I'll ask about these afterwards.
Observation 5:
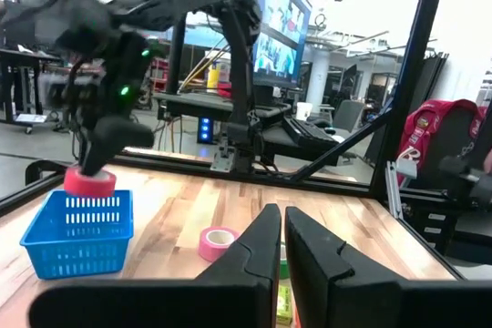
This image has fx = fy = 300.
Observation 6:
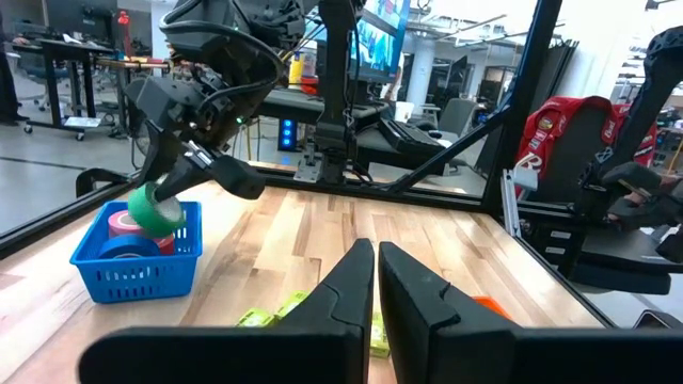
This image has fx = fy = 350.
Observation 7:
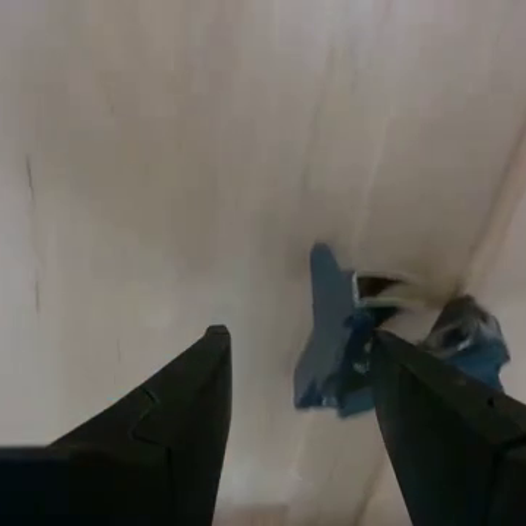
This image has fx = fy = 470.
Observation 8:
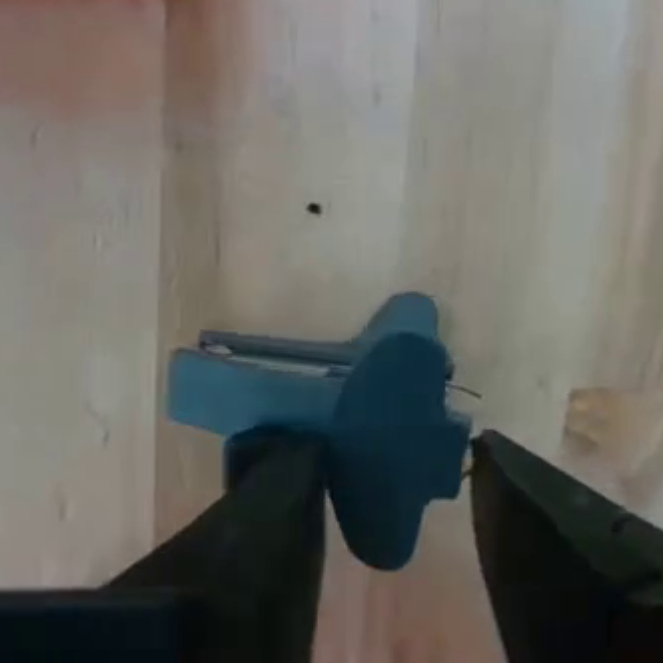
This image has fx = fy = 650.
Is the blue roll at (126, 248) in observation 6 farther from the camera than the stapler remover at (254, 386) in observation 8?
yep
